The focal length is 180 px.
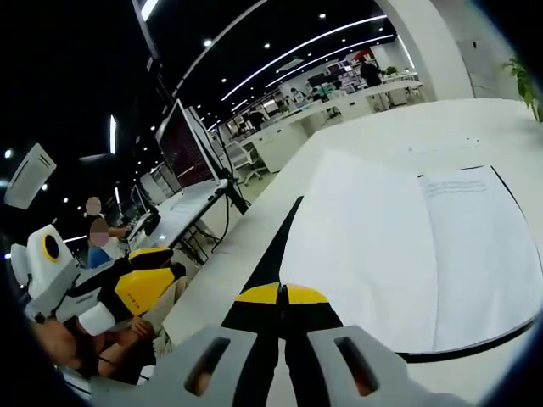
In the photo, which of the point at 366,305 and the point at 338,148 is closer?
the point at 366,305

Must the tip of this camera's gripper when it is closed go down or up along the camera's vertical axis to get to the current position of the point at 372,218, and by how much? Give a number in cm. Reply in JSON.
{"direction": "up", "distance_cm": 4.5}

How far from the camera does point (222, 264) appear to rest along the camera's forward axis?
0.39m

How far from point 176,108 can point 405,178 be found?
0.54m

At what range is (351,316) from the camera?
16.2 cm

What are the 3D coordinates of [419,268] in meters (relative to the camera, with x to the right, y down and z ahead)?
(0.163, 0.070, 0.152)

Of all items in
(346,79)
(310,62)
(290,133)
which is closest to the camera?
(290,133)

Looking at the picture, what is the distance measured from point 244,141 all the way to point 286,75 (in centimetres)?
390.1

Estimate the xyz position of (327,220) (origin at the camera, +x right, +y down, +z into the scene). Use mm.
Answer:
(91, 22, 325)

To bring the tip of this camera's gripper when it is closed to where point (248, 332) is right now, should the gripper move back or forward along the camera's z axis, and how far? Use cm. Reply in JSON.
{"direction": "back", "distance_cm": 7.0}

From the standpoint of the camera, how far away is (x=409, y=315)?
120mm

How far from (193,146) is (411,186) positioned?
0.48 meters

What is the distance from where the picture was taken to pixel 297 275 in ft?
0.84

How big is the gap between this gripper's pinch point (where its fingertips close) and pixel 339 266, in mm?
132

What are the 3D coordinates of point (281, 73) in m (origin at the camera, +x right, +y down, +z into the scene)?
(0.083, -4.604, 4.852)

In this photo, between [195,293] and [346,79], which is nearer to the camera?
[195,293]

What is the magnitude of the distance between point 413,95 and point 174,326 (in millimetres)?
5303

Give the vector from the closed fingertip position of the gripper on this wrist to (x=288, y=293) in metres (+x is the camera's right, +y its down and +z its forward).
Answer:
(0.001, -0.011, -0.029)

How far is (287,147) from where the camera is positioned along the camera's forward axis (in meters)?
2.56

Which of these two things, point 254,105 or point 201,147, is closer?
point 201,147

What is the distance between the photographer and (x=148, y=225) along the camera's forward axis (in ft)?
1.67

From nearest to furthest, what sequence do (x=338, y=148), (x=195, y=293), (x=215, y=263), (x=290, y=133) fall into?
1. (x=195, y=293)
2. (x=215, y=263)
3. (x=338, y=148)
4. (x=290, y=133)

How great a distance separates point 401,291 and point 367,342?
0.493 ft

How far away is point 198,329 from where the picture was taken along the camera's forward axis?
24.7 cm

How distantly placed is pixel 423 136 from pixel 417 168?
19.3cm

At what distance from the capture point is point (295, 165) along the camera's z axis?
679 millimetres

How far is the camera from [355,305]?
6.72 inches
